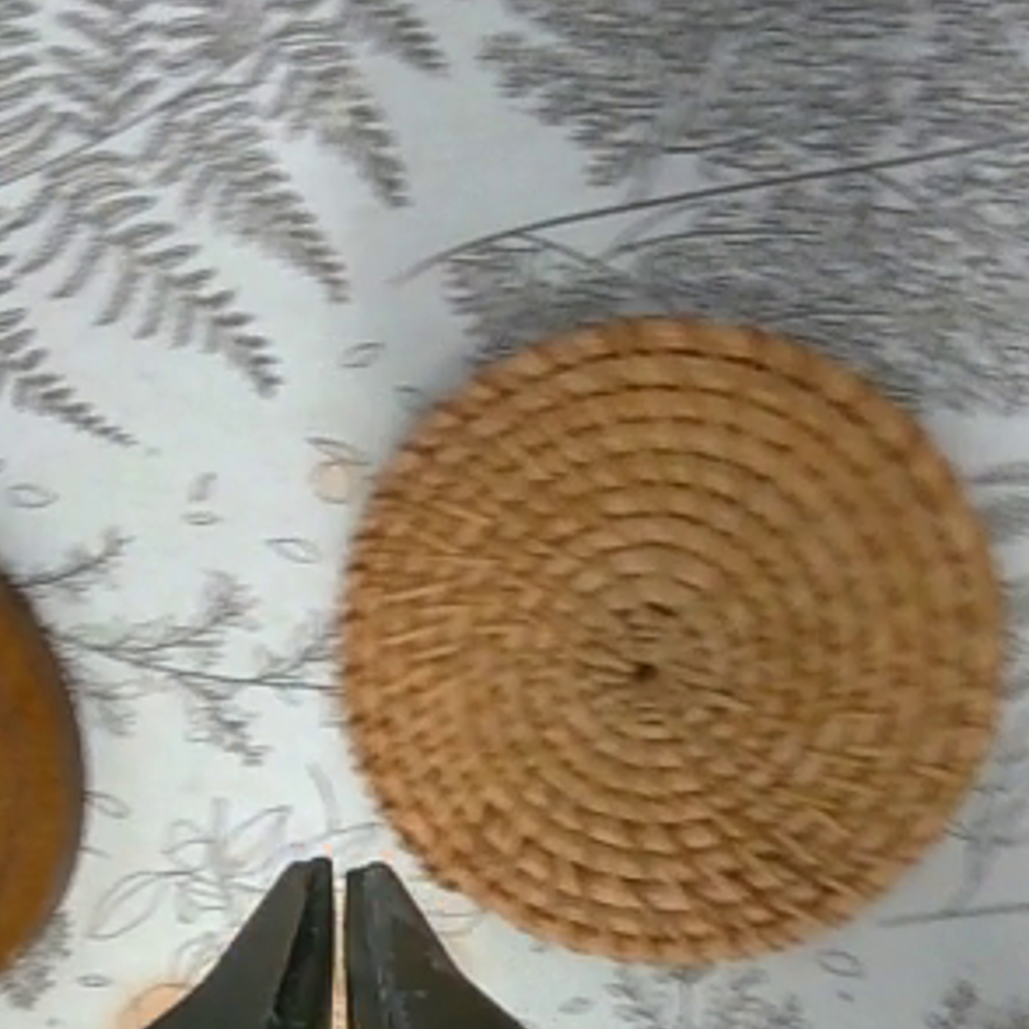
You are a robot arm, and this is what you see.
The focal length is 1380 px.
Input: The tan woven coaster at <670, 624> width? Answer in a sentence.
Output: It measures about 104 millimeters.
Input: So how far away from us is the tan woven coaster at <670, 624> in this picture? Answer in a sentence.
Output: Its depth is about 222 millimeters.
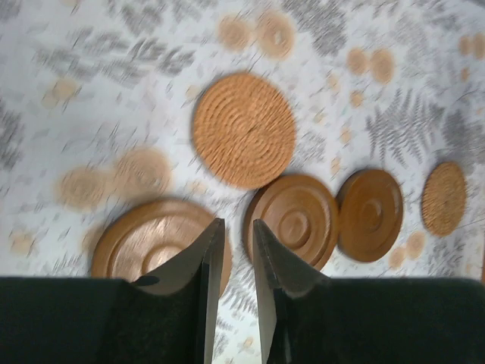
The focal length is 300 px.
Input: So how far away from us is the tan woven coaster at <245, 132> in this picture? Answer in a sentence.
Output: Its depth is about 257 millimeters.
